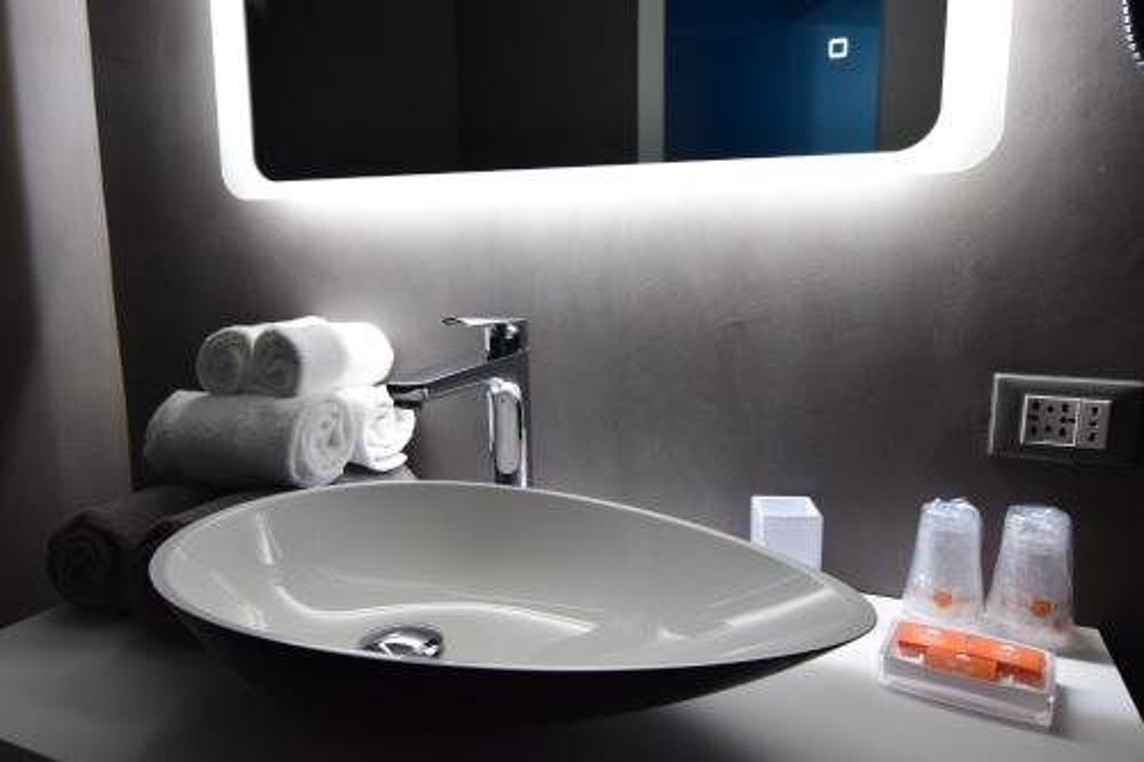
1. Can you see whether the orange soap packet at (959, 664) or the sink basin is farther from the camera?
The sink basin
2. Quick one: the rolled white towel at (250, 440) or the wrapped plastic cup at (1035, 577), which is farther out from the camera?
The rolled white towel
3. Give me the depth of pixel (1090, 127).
About 27 inches
